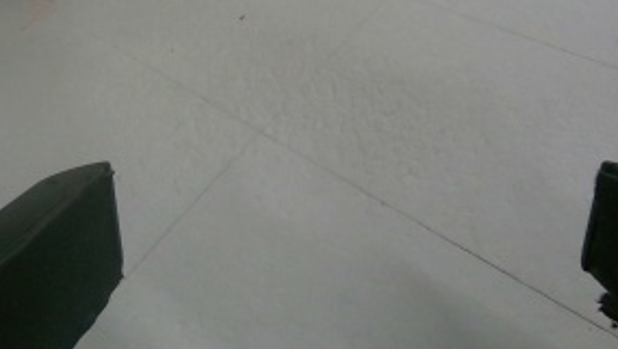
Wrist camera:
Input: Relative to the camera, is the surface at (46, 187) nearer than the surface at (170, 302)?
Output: Yes.
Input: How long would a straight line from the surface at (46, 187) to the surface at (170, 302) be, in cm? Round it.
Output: 8 cm.
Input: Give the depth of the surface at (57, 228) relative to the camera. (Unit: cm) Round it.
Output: 7 cm.
